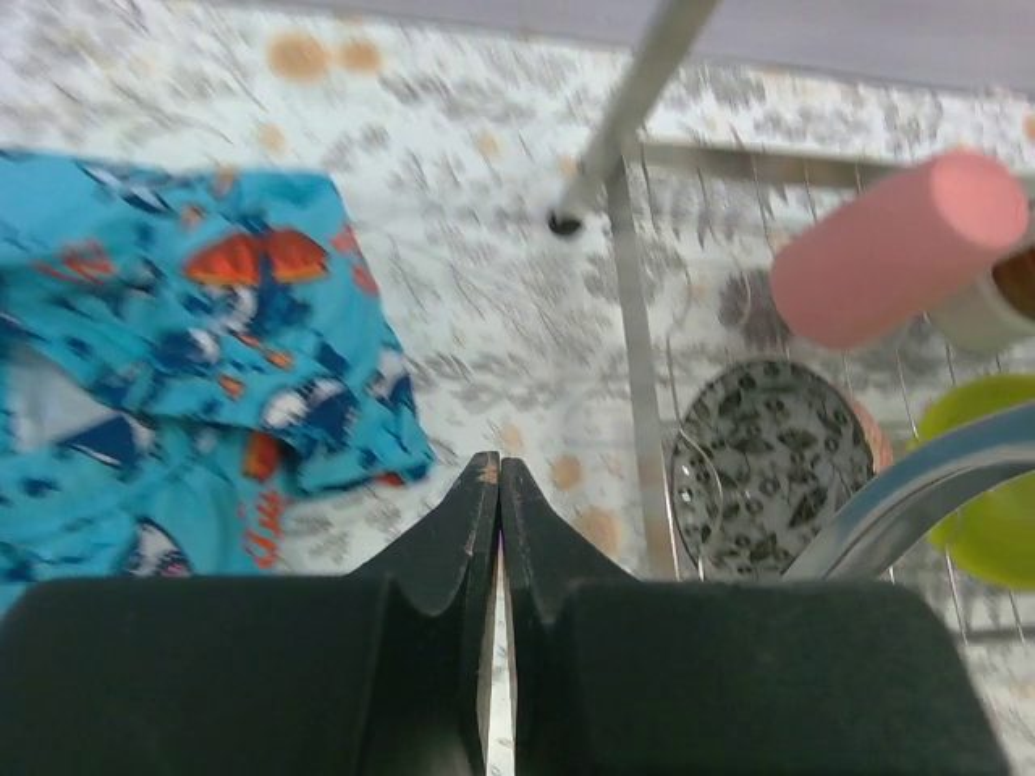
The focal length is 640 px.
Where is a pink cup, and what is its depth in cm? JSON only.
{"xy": [925, 230], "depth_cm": 29.4}
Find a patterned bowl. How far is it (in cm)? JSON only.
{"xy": [770, 453], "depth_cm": 34.0}
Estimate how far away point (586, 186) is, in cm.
36.9
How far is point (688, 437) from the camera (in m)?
0.350
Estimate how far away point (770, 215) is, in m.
0.457
